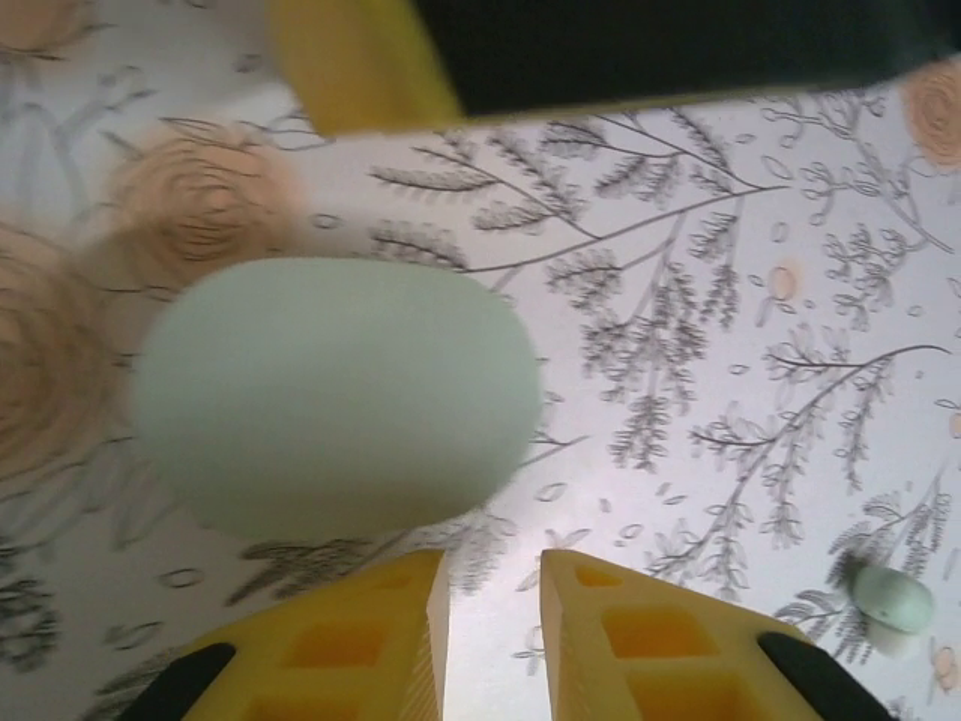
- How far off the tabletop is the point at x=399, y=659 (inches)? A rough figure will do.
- 2 in
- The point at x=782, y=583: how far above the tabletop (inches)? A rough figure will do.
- 0 in
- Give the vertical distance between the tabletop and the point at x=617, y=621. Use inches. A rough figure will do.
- 2 in
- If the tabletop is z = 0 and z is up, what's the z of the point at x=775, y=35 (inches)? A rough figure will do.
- 3 in
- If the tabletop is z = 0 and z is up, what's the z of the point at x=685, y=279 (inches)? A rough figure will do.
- 0 in
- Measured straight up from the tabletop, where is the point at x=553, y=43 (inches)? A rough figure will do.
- 3 in
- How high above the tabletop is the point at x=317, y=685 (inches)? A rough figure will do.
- 2 in
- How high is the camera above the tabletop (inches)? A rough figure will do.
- 4 in
